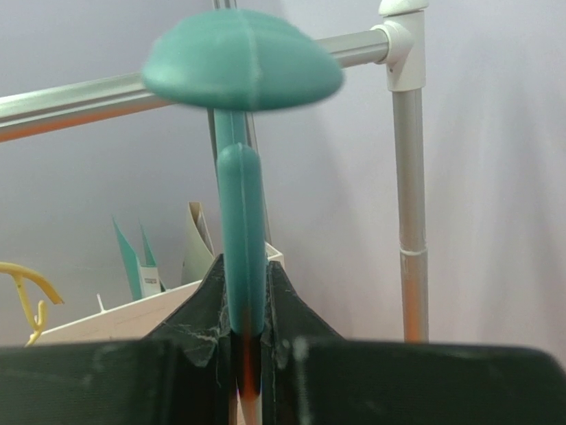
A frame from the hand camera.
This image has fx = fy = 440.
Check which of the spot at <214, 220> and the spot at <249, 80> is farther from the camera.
It's the spot at <214, 220>.
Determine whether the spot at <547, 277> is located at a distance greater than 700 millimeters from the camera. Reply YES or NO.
NO
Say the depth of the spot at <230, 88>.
The spot at <230, 88> sits about 63 millimeters away.
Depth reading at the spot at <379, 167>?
The spot at <379, 167> sits about 507 millimeters away.
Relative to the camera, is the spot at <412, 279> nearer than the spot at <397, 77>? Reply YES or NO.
NO
